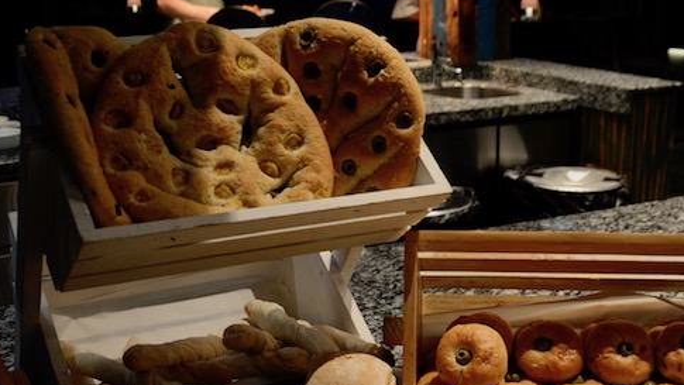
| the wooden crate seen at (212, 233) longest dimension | 0.4 metres |
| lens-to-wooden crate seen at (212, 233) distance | 1.2 metres |
